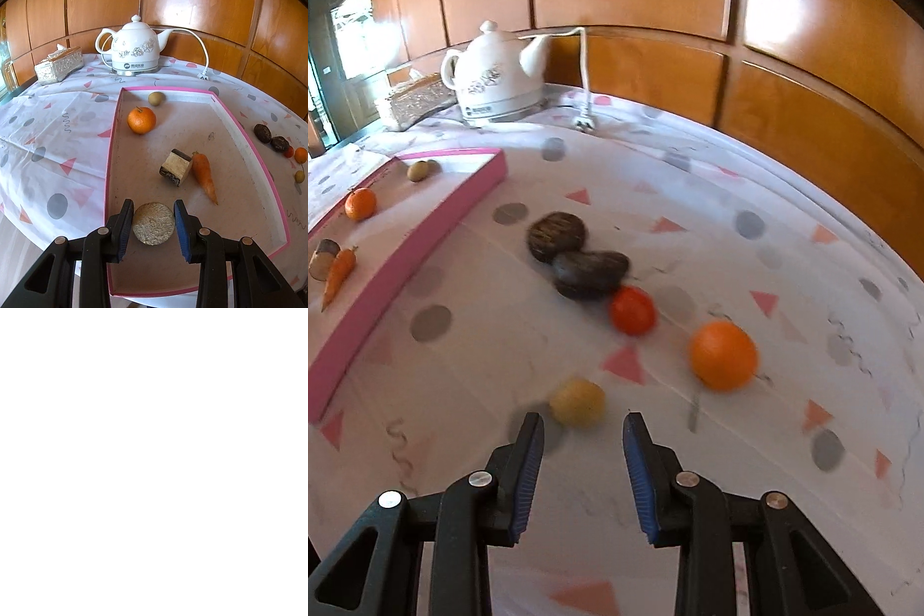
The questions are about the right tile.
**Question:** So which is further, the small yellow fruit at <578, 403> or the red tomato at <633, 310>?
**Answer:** The red tomato

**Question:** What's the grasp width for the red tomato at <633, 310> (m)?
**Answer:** Roughly 0.029 m

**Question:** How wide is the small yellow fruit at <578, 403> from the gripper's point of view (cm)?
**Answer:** Roughly 2.9 cm

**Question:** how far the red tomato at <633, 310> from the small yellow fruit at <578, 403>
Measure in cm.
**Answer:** Roughly 6.4 cm

